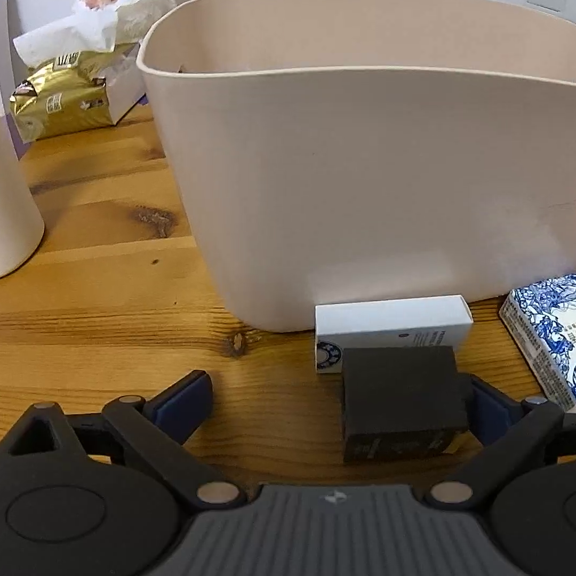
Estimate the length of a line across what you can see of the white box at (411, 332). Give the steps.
Real size ≈ 5.8 cm
Edge pixels: (315, 339), (470, 328)
Size in the image = √((470 − 315)² + (339 − 328)²) = 155 px
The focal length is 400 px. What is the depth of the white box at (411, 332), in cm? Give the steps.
Distance from the camera = focal length × real size ÷ size in the image = 400 × 5.8 ÷ 155 = 15.0 cm
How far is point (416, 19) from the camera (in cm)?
24.2
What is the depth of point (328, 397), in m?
0.15
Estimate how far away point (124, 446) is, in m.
0.07
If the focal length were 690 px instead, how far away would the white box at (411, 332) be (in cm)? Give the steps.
Distance from the camera = focal length × real size ÷ size in the image = 690 × 5.8 ÷ 155 = 25.8 cm
